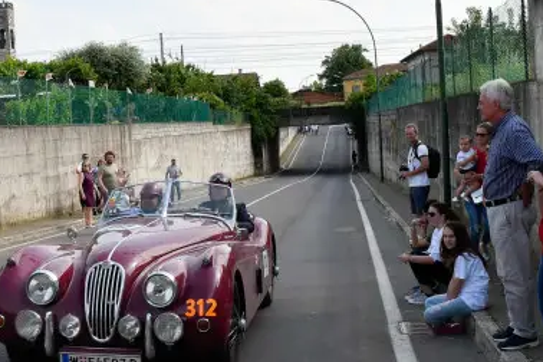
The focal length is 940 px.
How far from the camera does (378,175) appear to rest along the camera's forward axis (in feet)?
170

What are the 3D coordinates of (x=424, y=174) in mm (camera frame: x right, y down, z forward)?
(2297, -100, 14370)

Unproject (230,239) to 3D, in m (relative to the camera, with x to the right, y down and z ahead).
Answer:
(-0.37, 0.52, 8.32)

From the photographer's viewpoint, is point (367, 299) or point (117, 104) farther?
point (117, 104)

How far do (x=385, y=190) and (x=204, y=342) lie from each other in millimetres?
29181

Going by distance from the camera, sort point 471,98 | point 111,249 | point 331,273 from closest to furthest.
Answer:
point 111,249 → point 331,273 → point 471,98

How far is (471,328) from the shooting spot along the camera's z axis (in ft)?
27.9

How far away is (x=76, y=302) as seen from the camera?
6.70 m

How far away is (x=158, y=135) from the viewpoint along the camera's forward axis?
131 ft

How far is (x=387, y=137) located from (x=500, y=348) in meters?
36.9

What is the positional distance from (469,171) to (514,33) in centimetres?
316

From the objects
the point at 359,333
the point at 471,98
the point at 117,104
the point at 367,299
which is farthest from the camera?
the point at 117,104

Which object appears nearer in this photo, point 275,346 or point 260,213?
point 275,346

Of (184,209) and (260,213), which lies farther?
(260,213)

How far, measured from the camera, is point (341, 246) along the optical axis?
16109 mm

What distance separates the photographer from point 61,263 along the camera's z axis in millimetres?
7056

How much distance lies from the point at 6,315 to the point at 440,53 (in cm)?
1374

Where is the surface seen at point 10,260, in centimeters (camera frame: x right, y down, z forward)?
(-203, 62, 718)

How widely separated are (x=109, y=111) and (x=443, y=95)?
56.8 feet

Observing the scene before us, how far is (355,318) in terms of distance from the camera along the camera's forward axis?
9.38m

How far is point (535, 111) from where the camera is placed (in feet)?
37.0

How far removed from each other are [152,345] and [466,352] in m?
2.76

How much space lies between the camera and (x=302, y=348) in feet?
26.5
